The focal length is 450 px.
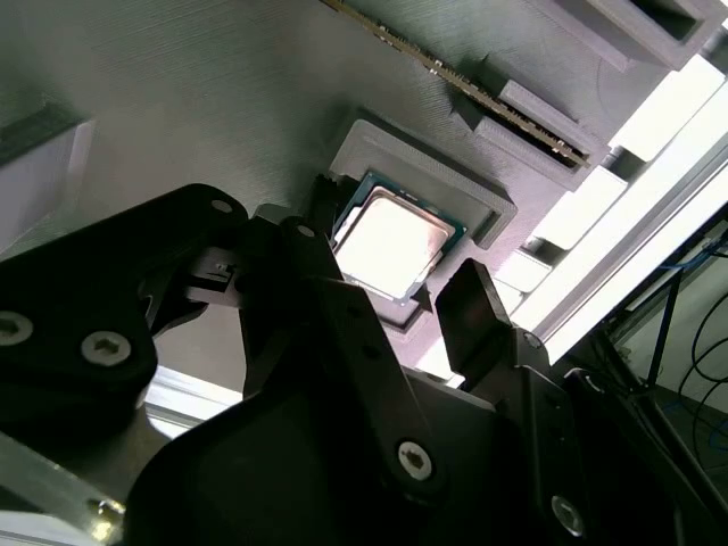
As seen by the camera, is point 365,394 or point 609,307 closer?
point 365,394

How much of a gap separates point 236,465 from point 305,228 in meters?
0.07

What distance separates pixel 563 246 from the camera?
0.561ft

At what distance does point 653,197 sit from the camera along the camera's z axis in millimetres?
160

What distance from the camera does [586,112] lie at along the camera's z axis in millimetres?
136

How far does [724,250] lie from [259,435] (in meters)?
1.15

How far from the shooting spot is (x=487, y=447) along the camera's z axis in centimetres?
8.5

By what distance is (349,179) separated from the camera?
0.460 ft

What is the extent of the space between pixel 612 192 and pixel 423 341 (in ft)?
0.29

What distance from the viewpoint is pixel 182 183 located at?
0.14 m

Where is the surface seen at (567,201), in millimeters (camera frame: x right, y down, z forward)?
(73, -24, 160)

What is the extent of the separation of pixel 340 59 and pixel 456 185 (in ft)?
0.16

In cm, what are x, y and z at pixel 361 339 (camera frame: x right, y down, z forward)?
(0.0, 1.3, 8.5)

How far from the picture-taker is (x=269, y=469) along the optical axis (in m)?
0.06

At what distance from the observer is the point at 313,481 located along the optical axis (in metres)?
0.06

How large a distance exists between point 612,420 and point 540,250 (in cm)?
8.5

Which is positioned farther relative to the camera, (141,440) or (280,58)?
(280,58)

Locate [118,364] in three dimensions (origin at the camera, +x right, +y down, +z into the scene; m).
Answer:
(-0.035, 0.014, 0.065)

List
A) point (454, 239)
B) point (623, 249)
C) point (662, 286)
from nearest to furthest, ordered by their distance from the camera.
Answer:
1. point (454, 239)
2. point (623, 249)
3. point (662, 286)

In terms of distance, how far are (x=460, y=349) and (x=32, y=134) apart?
0.437 ft

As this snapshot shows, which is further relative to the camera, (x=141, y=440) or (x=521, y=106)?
(x=521, y=106)

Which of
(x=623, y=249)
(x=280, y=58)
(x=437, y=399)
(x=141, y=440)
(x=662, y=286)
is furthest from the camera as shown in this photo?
(x=662, y=286)

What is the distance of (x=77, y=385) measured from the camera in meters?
0.06
